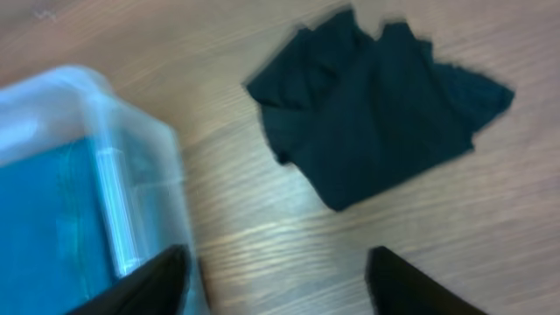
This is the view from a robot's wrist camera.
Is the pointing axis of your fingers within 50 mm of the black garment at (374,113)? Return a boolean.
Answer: false
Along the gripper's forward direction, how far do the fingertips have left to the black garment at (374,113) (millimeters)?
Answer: 213 mm
